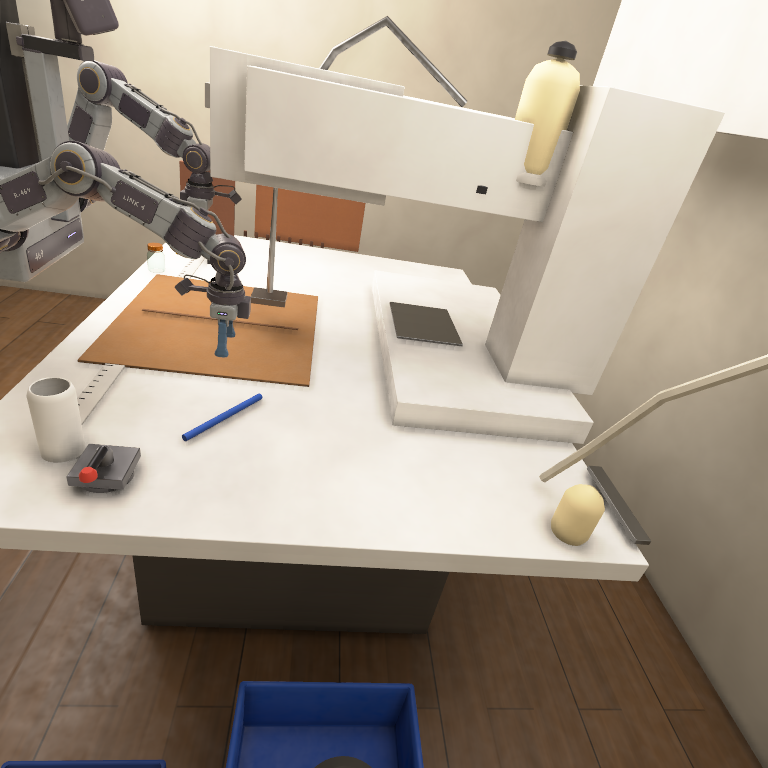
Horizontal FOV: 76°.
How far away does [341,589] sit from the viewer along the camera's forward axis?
140.2cm

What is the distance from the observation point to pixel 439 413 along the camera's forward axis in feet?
3.85

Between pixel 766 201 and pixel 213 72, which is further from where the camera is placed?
pixel 766 201

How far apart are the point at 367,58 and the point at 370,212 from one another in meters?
0.77

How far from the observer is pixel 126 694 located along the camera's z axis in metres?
1.26

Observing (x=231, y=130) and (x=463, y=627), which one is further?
(x=463, y=627)

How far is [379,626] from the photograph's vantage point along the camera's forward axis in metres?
1.51

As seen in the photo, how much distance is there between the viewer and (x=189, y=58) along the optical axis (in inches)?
97.18

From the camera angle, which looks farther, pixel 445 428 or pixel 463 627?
pixel 463 627

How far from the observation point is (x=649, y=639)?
1.68 m

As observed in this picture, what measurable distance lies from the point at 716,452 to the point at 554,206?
109.6 cm

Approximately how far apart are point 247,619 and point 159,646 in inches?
9.53

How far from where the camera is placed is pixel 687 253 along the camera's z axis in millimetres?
1890

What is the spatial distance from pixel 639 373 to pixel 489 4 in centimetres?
195.7

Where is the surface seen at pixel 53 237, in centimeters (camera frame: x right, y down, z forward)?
(-74.8, -33.1, 111.3)

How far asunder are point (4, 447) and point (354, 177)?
88.6 cm

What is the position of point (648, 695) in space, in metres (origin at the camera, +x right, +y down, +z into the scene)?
(0.812, 0.956, 1.509)

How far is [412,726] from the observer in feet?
3.75

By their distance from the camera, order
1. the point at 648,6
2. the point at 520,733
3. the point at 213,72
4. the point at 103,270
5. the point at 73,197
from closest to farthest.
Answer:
the point at 73,197 → the point at 213,72 → the point at 520,733 → the point at 648,6 → the point at 103,270

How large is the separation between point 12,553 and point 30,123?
49.68 inches

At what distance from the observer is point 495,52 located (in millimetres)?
2552

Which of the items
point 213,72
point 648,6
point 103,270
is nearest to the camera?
point 213,72

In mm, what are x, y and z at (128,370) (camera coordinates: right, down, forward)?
(-614, -32, 1183)
